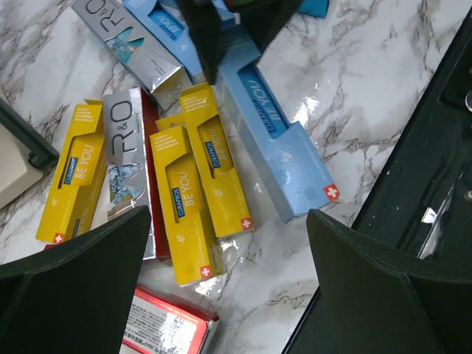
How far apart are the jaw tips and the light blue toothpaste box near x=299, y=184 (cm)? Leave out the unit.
7.1

